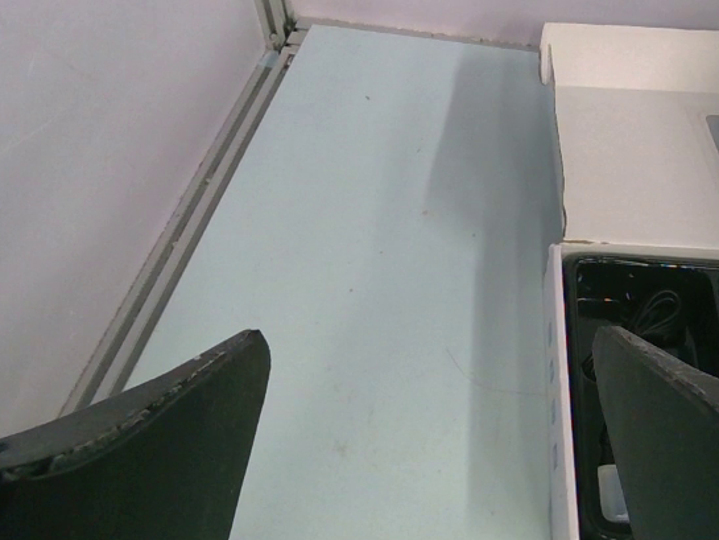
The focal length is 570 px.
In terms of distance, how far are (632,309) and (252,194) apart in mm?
343

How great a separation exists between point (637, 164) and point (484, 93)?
0.640 ft

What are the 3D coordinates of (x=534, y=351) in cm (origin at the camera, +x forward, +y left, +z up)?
(42.0, -13.4, -6.2)

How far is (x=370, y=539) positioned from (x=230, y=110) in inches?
18.60

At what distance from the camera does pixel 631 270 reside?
39.7 cm

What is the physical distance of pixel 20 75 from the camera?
1.303 ft

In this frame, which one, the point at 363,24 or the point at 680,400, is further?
the point at 363,24

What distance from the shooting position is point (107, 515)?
0.272 ft

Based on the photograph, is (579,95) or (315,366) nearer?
(315,366)

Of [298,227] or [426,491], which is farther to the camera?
[298,227]

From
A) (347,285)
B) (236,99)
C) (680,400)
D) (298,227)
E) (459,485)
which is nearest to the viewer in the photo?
(680,400)

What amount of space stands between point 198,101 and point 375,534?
0.441m

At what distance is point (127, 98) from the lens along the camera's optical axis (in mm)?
495

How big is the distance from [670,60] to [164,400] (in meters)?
0.563

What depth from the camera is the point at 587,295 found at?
42.1 centimetres

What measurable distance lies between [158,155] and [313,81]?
0.586 feet

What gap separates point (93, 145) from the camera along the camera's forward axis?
469 mm

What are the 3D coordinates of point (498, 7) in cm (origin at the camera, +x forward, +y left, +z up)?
(60.5, -15.2, 28.8)

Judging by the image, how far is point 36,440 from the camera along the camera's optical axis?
8.7 cm

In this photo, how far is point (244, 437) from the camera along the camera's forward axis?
0.137m

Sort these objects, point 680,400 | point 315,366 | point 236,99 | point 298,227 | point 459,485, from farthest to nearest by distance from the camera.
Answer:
point 236,99 > point 298,227 > point 315,366 > point 459,485 > point 680,400

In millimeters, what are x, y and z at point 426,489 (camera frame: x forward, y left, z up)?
(377, -46, -147)

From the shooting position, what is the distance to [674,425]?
0.307 feet
